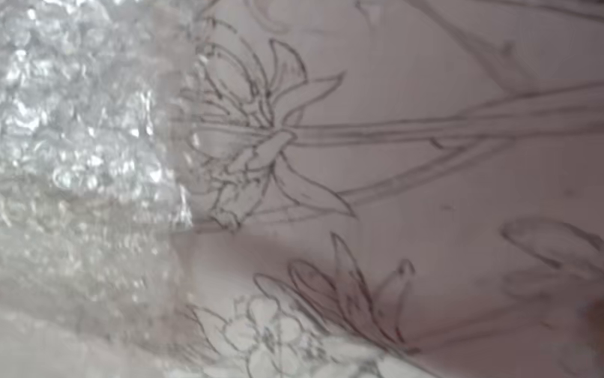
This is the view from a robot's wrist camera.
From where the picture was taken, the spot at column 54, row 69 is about 121 millimeters away.
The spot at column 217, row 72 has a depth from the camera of 117 millimeters.
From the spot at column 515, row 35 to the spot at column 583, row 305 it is 52 millimeters.
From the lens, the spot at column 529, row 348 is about 124 millimeters away.
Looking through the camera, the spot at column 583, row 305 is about 121 millimeters away.
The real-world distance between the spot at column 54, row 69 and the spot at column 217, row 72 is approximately 44 millimeters.
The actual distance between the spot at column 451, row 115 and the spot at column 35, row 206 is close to 105 millimeters.
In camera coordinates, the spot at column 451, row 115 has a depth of 116 millimeters.
